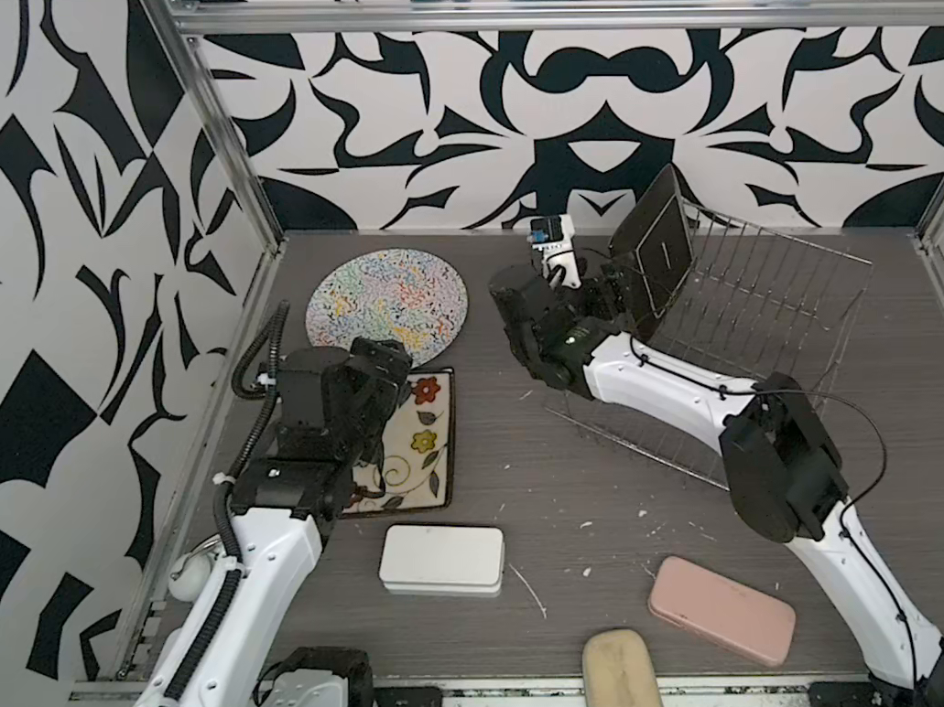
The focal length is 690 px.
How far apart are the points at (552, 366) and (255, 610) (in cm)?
36.1
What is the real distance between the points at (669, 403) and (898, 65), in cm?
71.8
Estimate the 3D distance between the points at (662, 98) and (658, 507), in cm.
61.8
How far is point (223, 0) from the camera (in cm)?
96.4
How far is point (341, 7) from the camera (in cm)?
96.6
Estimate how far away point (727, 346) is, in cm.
103.7
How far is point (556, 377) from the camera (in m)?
0.74
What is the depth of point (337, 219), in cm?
125.1
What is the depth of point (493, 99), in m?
1.08
